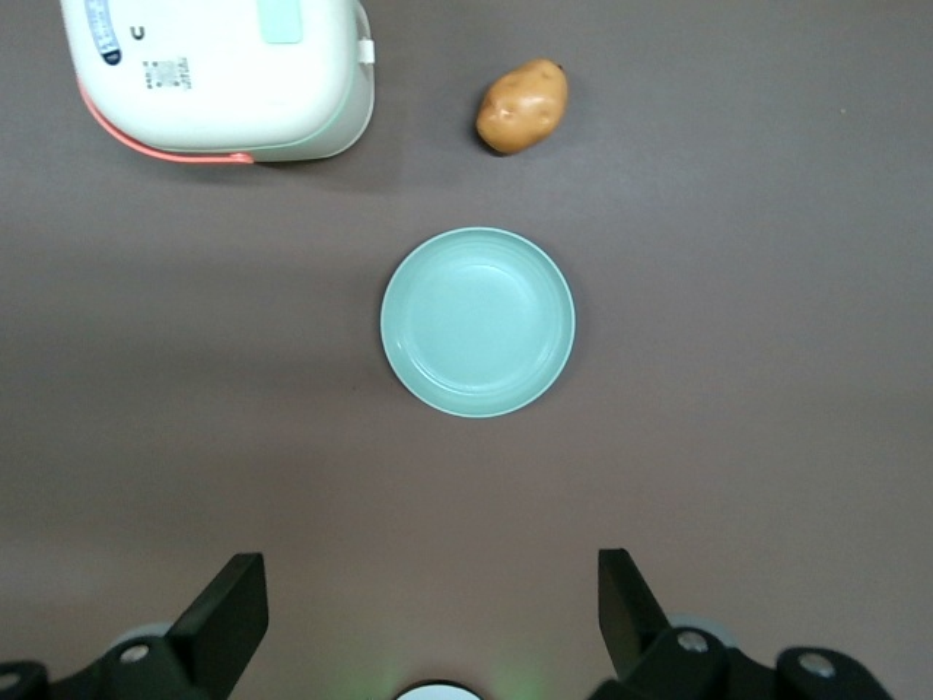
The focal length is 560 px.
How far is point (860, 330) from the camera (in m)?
0.606
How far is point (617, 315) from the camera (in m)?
0.600
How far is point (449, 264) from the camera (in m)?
0.578
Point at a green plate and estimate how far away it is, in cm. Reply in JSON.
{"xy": [478, 320], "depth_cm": 59.2}
